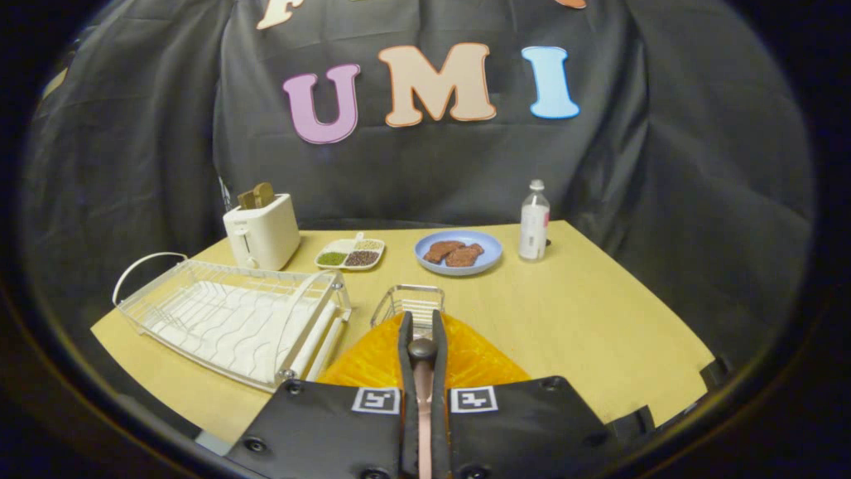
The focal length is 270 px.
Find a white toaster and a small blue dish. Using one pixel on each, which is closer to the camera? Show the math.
White toaster: at (262, 228), depth ≈ 54.0 cm
Small blue dish: at (464, 236), depth ≈ 70.0 cm
Comparison: 54.0 < 70.0
Closer: white toaster
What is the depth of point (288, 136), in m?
0.885
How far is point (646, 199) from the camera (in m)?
0.731
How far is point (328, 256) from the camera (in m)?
0.642
